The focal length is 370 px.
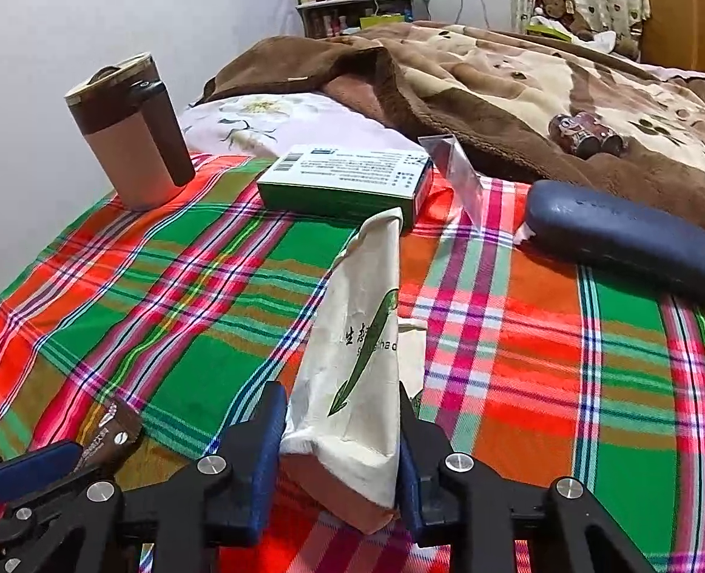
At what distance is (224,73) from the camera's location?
0.708 meters

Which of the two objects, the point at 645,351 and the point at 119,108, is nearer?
the point at 645,351

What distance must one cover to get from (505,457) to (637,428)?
6.3 cm

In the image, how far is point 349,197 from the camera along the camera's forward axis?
0.224 metres

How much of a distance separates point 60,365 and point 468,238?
0.253 meters

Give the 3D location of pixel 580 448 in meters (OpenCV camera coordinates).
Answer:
(0.088, 0.060, 0.113)

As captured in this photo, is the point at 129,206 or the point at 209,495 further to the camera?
the point at 129,206

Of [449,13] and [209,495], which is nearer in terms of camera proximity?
[209,495]

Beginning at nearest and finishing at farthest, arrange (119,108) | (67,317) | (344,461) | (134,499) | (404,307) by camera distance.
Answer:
(134,499)
(344,461)
(404,307)
(67,317)
(119,108)

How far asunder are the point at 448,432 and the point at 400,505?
0.059 meters

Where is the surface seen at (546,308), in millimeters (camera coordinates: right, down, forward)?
(95, 10, 164)

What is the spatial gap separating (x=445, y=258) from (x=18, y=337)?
29.5 cm

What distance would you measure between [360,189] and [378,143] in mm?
297

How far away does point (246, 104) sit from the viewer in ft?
1.951

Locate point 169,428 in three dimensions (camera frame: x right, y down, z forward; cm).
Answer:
(-7.8, 6.1, 13.8)

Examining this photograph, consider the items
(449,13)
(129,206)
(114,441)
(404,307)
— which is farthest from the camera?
(449,13)

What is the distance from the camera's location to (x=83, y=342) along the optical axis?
18.1 cm

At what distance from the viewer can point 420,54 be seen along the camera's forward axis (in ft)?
2.304

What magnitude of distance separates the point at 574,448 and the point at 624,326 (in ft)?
0.242

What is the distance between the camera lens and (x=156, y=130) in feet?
0.772

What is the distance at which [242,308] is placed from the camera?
189 mm

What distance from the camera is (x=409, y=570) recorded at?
0.305 feet

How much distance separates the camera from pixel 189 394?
0.150 metres
